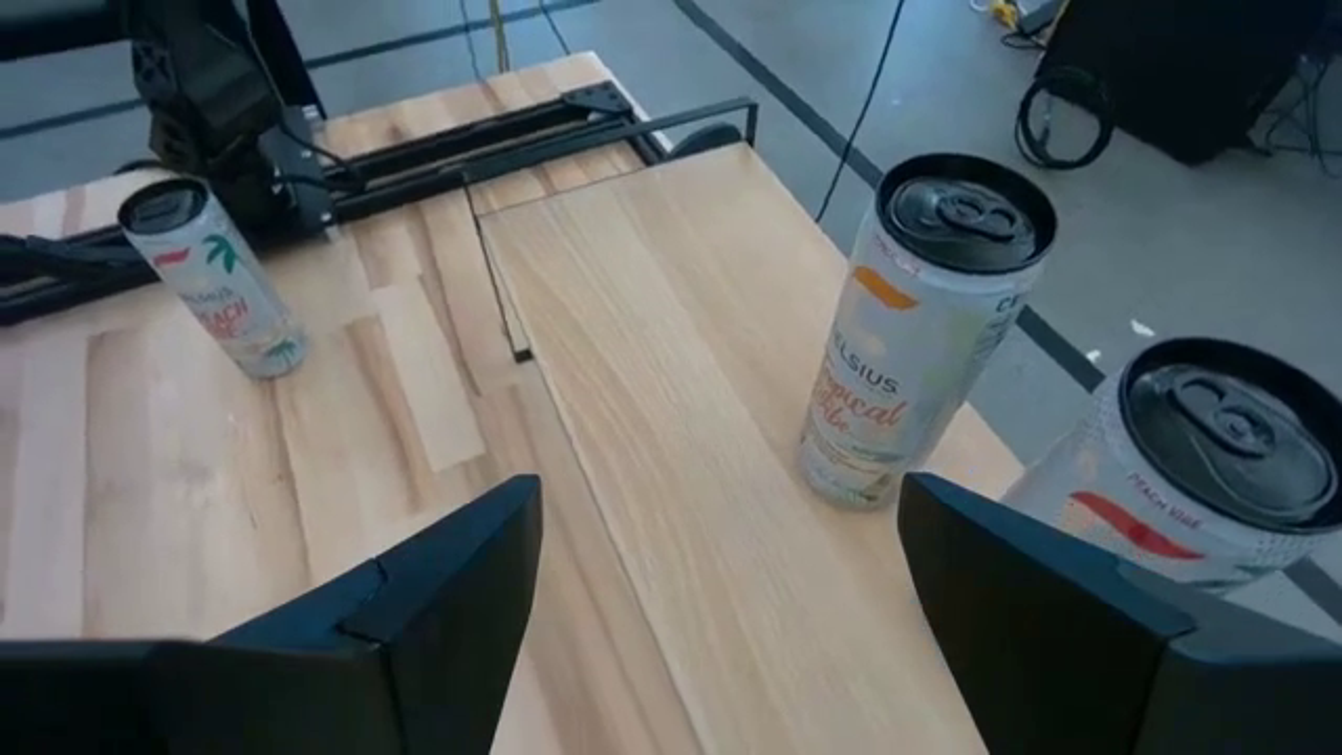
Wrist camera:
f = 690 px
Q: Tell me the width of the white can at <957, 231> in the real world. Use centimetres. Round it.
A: Around 5cm across.
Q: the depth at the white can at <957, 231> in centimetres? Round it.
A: I'd say 21cm.
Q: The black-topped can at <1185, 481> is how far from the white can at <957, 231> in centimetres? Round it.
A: It comes to 9cm.
